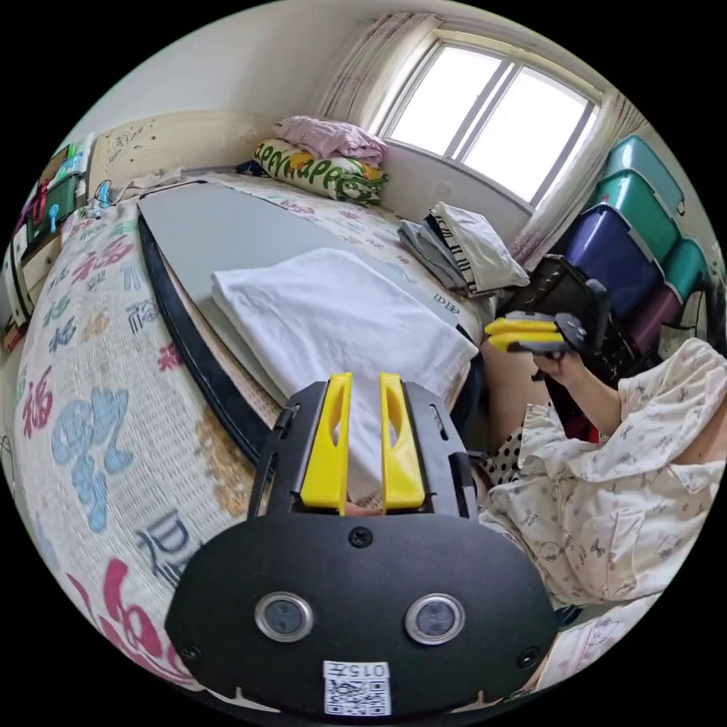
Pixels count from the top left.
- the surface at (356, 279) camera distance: 556 millimetres
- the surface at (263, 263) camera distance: 469 millimetres
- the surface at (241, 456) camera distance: 244 millimetres
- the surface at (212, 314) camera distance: 336 millimetres
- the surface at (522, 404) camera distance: 647 millimetres
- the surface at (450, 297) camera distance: 843 millimetres
